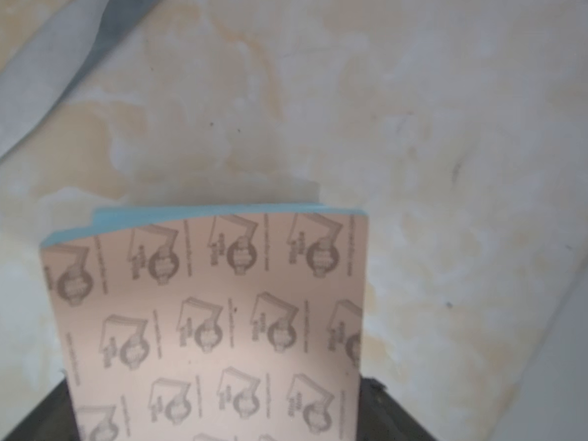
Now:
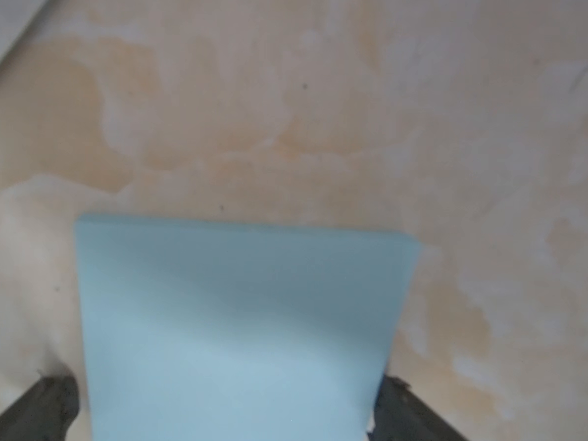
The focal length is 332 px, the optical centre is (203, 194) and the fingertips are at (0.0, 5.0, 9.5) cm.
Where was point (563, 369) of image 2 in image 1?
[428, 320]
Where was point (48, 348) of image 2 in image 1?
[64, 318]
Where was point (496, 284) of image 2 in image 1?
[373, 258]
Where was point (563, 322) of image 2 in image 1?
[421, 284]
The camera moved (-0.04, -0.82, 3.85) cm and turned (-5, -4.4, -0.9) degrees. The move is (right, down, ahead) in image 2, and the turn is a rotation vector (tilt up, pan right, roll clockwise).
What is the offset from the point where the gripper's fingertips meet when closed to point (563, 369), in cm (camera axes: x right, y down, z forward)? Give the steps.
Same point in image 1: (428, 320)
Lens distortion: small
With the camera's turn undone = (428, 320) rotated by (5, 4.4, 0.9) degrees = (458, 298)
Disparity in x = 458 − 563 = -105 px
Pixels from centre = 458 − 203 = 255 px
Depth = (focal length × move right − pixels from centre × move ahead) / disparity = (332 × (-0.04) − 255 × 3.85) / (-105) = (-13.28 − 981.75) / (-105) = -995.03 / (-105) = 9.5 cm
Right of the camera ≈ 10.3 cm
Down from the camera ≈ 4.7 cm
From the fingertips = (right, down, depth) − fingertips = (10.3, 4.7, 9.5) − (0.0, 5.0, 9.5) = (10.3, -0.3, 0.0) cm
Between the fingers? no
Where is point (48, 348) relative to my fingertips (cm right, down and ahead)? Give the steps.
Same point in image 1: (64, 318)
Lens distortion: small
With the camera's turn undone = (64, 318) rotated by (5, 4.4, 0.9) degrees = (95, 281)
Disparity in y = 281 − 348 = -67 px
Pixels from centre = 281 − 194 = 87 px
Depth = (focal length × move down − pixels from centre × move ahead) / disparity = (332 × (-0.82) − 87 × 3.85) / (-67) = (-272.24 − 334.95) / (-67) = -607.19 / (-67) = 9.1 cm
Right of the camera ≈ -4.3 cm
Down from the camera ≈ 3.9 cm
From the fingertips = (right, down, depth) − fingertips = (-4.3, 3.9, 9.1) − (0.0, 5.0, 9.5) = (-4.3, -1.1, -0.4) cm
Between the fingers? maybe
